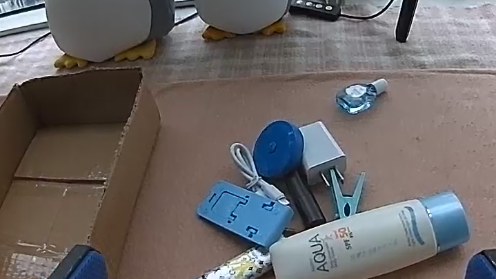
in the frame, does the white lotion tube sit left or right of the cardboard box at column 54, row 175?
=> right
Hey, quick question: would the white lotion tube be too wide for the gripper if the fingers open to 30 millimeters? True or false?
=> true
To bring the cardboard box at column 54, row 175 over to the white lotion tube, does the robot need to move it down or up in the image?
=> down
